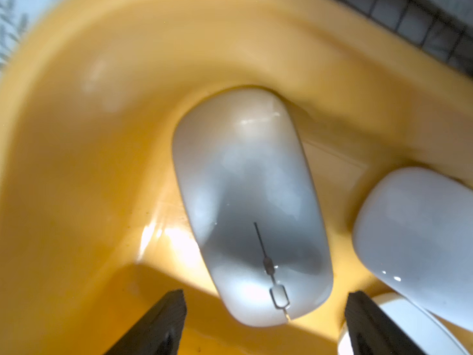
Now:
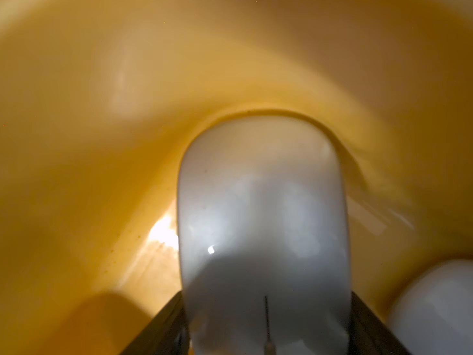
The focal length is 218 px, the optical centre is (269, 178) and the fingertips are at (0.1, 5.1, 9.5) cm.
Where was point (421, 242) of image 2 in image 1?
[369, 166]
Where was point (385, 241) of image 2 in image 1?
[343, 176]
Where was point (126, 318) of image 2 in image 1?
[153, 282]
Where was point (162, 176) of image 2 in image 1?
[153, 158]
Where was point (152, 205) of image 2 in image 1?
[152, 184]
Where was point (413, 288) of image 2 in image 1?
[367, 203]
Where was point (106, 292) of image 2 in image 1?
[132, 264]
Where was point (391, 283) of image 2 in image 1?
[351, 204]
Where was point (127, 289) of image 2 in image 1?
[148, 258]
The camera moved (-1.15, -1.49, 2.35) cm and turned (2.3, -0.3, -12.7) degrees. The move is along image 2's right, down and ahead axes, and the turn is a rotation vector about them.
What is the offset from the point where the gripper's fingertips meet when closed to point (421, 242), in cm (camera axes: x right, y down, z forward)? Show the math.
In image 1: (369, 166)
Lens distortion: small
Corrected for the turn = (369, 166) rotated by (-2.3, 0.3, 12.7) degrees = (370, 197)
Disparity in x = 370 - 421 = -51 px
Pixels from centre = 370 - 269 = 101 px
Depth = (focal length * move right - pixels from centre * move ahead) / disparity = (218 * (-1.15) - 101 * 2.35) / (-51) = (-250.7 - 237.35) / (-51) = -488.05 / (-51) = 9.6 cm
Right of the camera ~ 6.7 cm
Down from the camera ~ 2.6 cm
From the fingertips = (right, down, depth) - fingertips = (6.7, 2.6, 9.6) - (0.1, 5.1, 9.5) = (6.6, -2.5, 0.1) cm
If I closed now, would that point be between the fingertips? no
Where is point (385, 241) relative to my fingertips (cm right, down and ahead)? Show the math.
In image 1: (343, 176)
Lens distortion: small
Corrected for the turn = (343, 176) rotated by (-2.3, 0.3, 12.7) degrees = (342, 201)
Disparity in x = 342 - 385 = -43 px
Pixels from centre = 342 - 269 = 73 px
Depth = (focal length * move right - pixels from centre * move ahead) / disparity = (218 * (-1.15) - 73 * 2.35) / (-43) = (-250.7 - 171.55) / (-43) = -422.25 / (-43) = 9.8 cm
Right of the camera ~ 5.3 cm
Down from the camera ~ 2.7 cm
From the fingertips = (right, down, depth) - fingertips = (5.3, 2.7, 9.8) - (0.1, 5.1, 9.5) = (5.2, -2.4, 0.3) cm
If I closed now, would that point be between the fingertips? no
